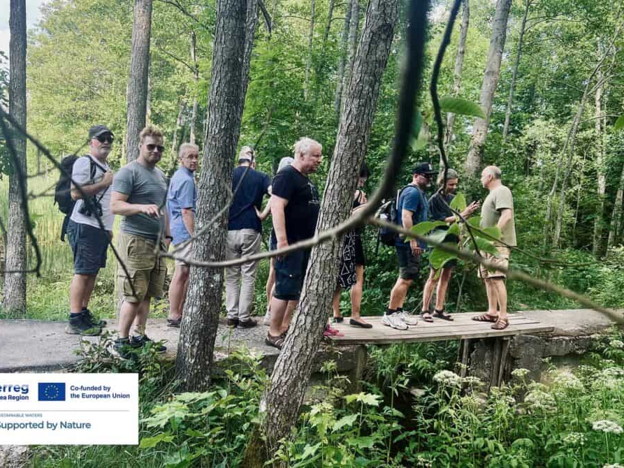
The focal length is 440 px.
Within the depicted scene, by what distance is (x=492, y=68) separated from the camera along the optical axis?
720cm

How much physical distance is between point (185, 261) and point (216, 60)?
3024 mm

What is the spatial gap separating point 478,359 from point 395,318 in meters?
1.40

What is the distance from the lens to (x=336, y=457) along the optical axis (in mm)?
2642

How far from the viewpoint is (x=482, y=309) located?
7.05 meters

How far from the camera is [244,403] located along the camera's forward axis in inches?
121

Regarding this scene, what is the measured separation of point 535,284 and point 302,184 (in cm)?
330

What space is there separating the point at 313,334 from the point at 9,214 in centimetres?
550

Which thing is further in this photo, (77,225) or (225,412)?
(77,225)

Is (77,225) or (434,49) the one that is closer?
(434,49)

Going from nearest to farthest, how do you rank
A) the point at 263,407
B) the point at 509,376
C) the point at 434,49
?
the point at 434,49 < the point at 263,407 < the point at 509,376

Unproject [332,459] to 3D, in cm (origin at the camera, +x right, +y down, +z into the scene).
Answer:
(12, 132, 255)

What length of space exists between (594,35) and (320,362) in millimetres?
13924

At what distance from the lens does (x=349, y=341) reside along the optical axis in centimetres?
419

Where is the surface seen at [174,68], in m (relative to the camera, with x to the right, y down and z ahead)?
(-6.65, -8.00, 20.88)

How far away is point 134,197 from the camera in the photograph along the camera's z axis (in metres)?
3.46

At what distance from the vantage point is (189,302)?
10.8ft

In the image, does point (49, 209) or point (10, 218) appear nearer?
point (10, 218)

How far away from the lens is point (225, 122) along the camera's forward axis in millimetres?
3183

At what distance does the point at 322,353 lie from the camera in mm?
3969

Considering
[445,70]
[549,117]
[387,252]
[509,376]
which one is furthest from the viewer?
[549,117]

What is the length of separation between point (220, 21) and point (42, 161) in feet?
8.16

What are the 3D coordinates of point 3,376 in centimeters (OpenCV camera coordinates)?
(-203, 94, 283)
